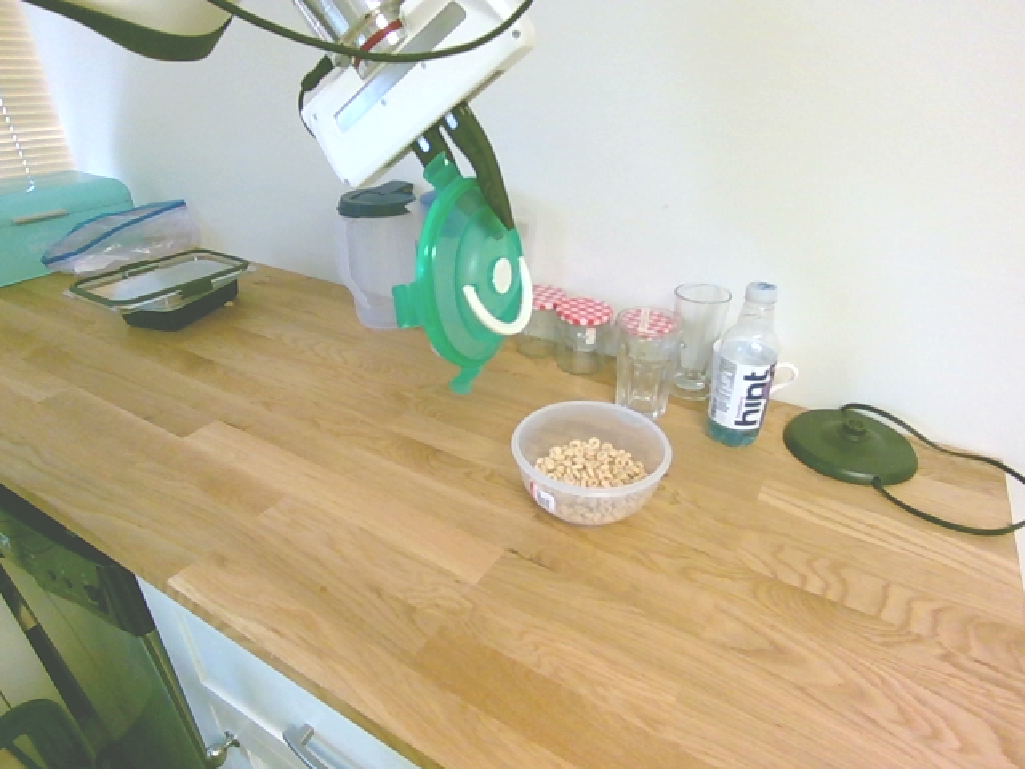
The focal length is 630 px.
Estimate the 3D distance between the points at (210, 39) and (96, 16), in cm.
7.0
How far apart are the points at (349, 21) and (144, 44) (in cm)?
13.6
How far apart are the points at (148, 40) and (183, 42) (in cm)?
2.1
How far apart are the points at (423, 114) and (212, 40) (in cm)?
15.4
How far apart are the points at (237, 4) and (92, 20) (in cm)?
8.8
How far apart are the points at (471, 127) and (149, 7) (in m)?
0.222
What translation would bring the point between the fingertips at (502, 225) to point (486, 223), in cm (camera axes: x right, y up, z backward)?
-1.3, -0.1, 0.8
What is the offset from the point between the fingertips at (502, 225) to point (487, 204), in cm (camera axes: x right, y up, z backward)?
-1.1, 1.3, 1.6
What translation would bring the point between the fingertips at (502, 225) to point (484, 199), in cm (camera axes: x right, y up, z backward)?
-1.4, 1.6, 1.7
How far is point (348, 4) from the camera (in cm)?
43.9
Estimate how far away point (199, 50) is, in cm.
44.4
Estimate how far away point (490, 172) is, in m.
0.502
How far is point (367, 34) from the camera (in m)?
0.457
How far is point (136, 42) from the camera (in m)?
0.415
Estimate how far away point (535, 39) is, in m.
0.454
